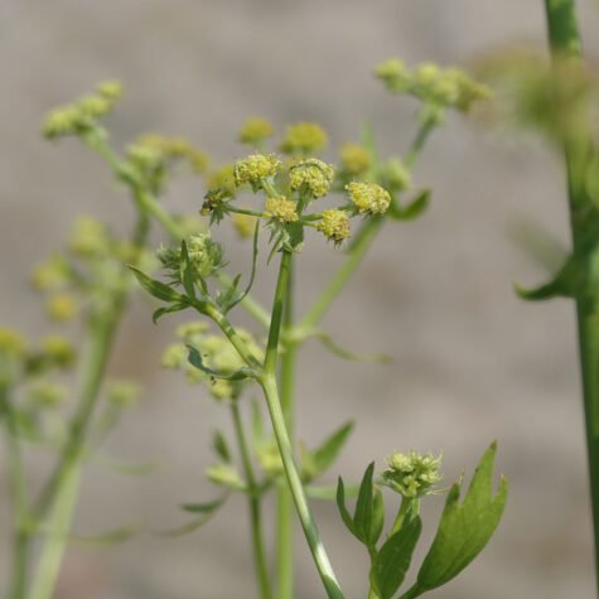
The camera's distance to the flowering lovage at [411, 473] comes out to 64.0 cm.
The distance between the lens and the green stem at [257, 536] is 76.5 cm.
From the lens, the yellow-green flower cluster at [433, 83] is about 87.4 cm away.
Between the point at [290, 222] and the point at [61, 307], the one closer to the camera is the point at [290, 222].
